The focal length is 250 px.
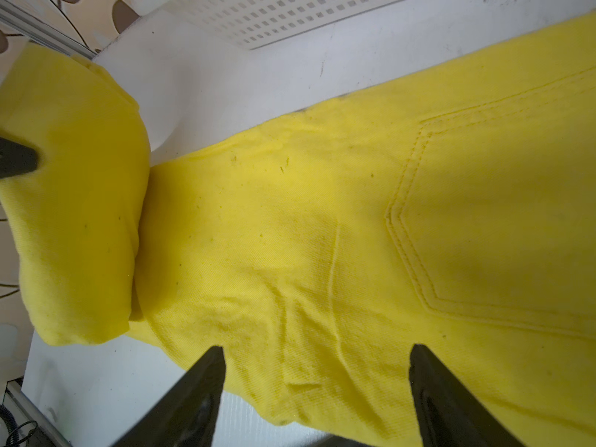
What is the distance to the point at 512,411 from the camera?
12.3 cm

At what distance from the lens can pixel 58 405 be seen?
16.49 inches

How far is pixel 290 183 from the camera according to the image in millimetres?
214

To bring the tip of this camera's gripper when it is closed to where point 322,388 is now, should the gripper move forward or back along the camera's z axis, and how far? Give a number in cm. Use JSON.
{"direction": "forward", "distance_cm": 6.9}

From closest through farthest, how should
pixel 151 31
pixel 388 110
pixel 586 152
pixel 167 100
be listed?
pixel 586 152, pixel 388 110, pixel 167 100, pixel 151 31

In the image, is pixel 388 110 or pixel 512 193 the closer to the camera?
pixel 512 193

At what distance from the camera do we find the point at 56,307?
24.0 centimetres

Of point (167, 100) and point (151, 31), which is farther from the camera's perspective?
point (151, 31)

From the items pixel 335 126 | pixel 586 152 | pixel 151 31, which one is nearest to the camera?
pixel 586 152

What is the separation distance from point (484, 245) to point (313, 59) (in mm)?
208

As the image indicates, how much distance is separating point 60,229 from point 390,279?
27.4 centimetres

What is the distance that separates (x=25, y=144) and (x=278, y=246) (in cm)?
21.0

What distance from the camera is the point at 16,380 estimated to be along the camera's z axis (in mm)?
583

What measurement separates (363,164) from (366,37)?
113mm

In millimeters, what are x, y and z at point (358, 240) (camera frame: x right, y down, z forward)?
(43, 11, 173)

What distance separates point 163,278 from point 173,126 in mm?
195

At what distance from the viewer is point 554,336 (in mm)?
118

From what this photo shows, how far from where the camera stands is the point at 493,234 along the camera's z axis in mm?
136

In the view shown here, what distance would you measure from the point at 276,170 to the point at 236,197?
5.3 cm

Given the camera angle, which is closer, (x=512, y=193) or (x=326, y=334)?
(x=512, y=193)

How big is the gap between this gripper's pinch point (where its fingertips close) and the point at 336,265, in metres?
0.09

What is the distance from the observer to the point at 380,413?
15.0 centimetres

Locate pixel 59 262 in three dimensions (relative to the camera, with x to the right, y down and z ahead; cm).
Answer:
(-20.8, 3.1, 23.1)

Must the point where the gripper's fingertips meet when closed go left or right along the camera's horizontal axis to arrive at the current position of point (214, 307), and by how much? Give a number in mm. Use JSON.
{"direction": "left", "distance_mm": 83}

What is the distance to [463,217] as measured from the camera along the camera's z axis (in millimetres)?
144

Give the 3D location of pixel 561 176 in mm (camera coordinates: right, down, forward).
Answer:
(138, -23, 123)

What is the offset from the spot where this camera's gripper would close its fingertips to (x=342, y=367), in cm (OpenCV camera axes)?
(2.4, 3.9, 6.9)
